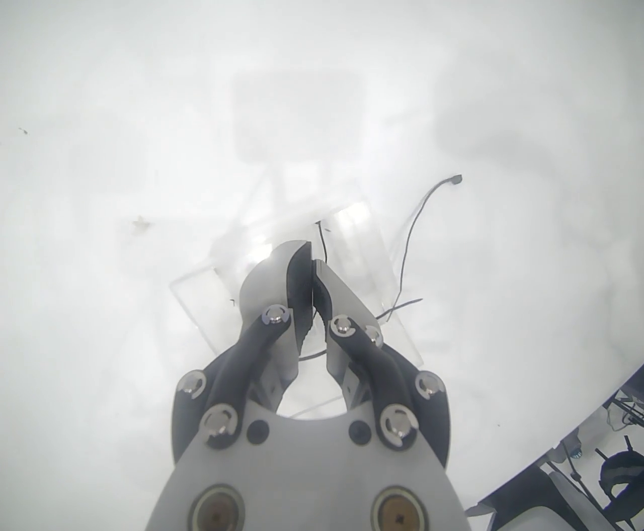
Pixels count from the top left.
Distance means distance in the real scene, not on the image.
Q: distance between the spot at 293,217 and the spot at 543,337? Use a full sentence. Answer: As the crow flies, the spot at 293,217 to the spot at 543,337 is 218 mm.
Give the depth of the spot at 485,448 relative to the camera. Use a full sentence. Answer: The range from the camera to the spot at 485,448 is 213 mm.
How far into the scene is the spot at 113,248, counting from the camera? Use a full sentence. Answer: The range from the camera to the spot at 113,248 is 139 mm.
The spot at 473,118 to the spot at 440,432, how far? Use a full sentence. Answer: The estimated distance from the spot at 440,432 to the spot at 473,118 is 160 mm.
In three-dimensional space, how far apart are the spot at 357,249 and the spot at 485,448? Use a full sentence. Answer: Taking depth into account, the spot at 357,249 and the spot at 485,448 are 237 mm apart.
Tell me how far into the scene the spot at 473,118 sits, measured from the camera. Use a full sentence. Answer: Measured from the camera, the spot at 473,118 is 133 mm away.
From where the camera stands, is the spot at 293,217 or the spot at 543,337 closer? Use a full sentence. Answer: Looking at the spot at 293,217 and the spot at 543,337, the camera sits closer to the spot at 293,217.
